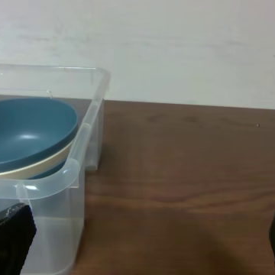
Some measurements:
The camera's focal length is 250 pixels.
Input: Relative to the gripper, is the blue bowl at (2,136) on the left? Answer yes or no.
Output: Yes.
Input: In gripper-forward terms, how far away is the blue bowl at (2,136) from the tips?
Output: 24.9 cm.
